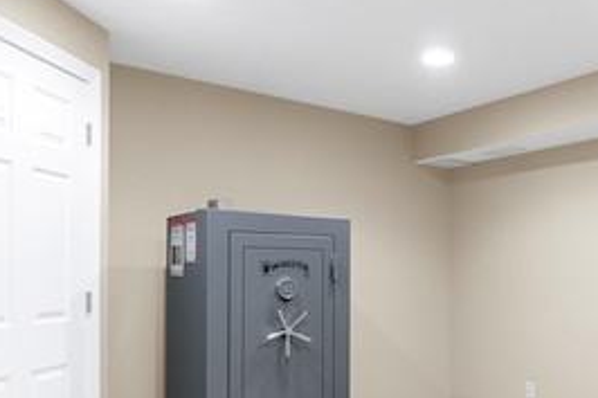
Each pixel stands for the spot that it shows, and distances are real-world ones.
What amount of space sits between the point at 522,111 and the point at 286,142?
5.53ft

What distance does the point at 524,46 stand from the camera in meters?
3.30

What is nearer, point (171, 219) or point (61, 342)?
point (61, 342)

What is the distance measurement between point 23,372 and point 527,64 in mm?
2989

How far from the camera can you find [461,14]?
3015 millimetres

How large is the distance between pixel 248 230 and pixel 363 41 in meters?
1.19

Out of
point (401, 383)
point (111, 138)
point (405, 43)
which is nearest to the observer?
point (405, 43)

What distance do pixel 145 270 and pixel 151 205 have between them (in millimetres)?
399

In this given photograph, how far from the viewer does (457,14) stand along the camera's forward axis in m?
3.02

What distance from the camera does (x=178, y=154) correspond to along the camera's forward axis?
4227 mm

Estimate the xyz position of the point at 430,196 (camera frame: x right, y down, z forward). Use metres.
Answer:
(1.15, -0.02, 5.22)

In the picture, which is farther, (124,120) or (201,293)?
(124,120)

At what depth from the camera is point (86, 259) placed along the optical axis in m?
3.21

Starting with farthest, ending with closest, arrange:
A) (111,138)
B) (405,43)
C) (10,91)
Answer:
1. (111,138)
2. (405,43)
3. (10,91)

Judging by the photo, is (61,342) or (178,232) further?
(178,232)

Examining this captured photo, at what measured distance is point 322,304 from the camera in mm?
3559

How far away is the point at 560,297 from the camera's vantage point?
4143 millimetres

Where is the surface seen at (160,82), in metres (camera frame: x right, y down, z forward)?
(-0.78, -0.69, 4.22)

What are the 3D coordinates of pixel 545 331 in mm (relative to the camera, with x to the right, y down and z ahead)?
(1822, 981, 4223)

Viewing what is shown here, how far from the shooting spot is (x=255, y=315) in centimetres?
335

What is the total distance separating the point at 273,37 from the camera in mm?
3507

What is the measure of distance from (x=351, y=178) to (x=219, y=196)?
3.50 feet

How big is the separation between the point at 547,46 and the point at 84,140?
239cm
